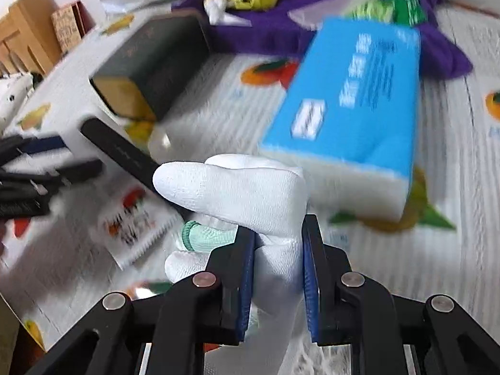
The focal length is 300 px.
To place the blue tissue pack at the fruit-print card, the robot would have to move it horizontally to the left in the image.
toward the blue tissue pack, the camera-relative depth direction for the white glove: farther
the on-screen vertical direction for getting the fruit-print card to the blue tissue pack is up
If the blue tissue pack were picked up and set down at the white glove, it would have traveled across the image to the left.
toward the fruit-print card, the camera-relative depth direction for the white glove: farther
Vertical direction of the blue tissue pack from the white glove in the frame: up
